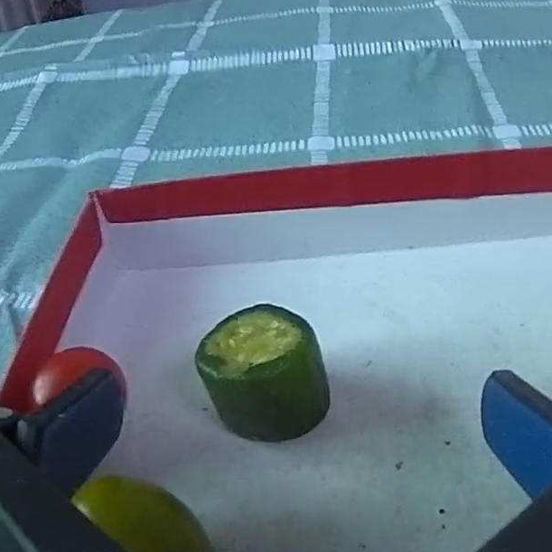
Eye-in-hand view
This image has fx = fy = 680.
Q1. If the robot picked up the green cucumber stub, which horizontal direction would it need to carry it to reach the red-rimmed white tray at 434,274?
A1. right

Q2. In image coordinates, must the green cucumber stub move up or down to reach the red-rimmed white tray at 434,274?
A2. up

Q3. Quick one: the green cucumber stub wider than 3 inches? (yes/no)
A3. no

